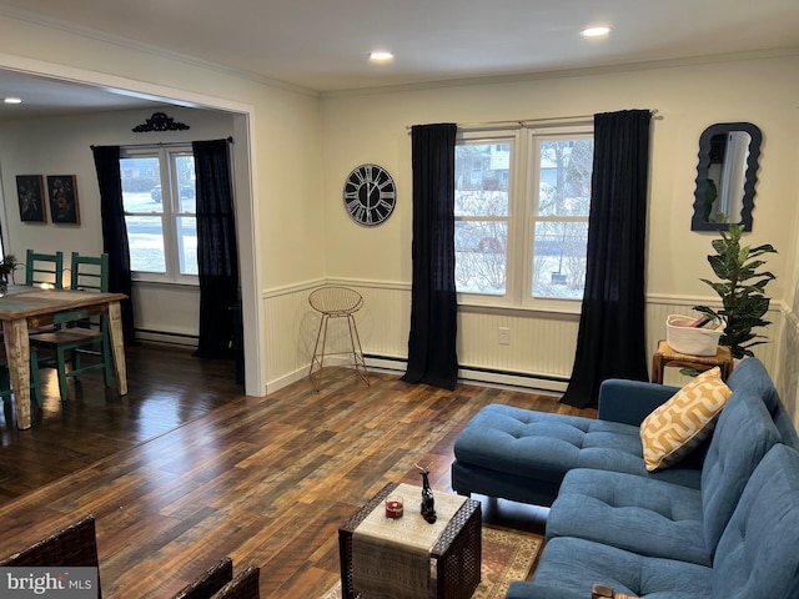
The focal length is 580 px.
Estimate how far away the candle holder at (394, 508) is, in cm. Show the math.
Edges: (391, 496), (391, 519)
Actual size ≈ 8.3 cm
Size in the image = 519 - 496 = 23 px
Distance = focal length × actual size / size in the image = 580 × 8.3 / 23 = 209.3 cm
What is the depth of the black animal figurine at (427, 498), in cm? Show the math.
Edges: (423, 467), (429, 524)
Actual size ≈ 21.2 cm
Size in the image = √((429 - 423)² + (524 - 467)²) = 57 px
Distance = focal length × actual size / size in the image = 580 × 21.2 / 57 = 215.7 cm
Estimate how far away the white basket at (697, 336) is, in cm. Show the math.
Edges: (666, 333), (722, 333)
Actual size ≈ 31.8 cm
Size in the image = 722 - 666 = 56 px
Distance = focal length × actual size / size in the image = 580 × 31.8 / 56 = 329.4 cm
